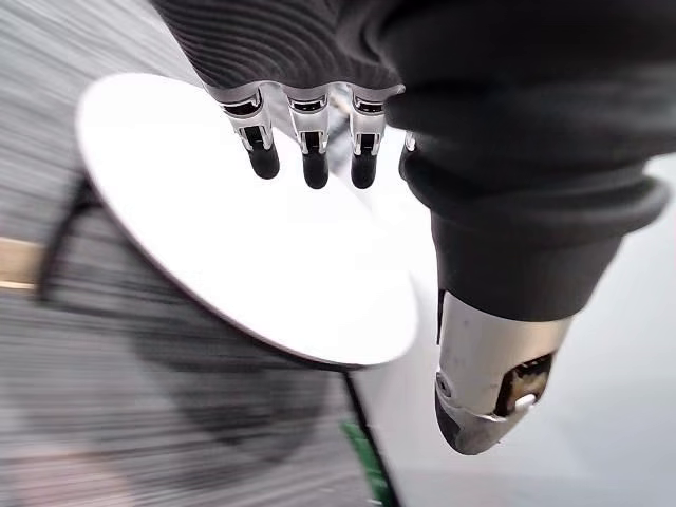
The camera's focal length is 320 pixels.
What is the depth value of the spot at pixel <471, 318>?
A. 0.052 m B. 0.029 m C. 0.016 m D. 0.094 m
D. 0.094 m
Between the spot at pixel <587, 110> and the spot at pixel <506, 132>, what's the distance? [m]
0.013 m
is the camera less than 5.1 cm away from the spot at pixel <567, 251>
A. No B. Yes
A. No
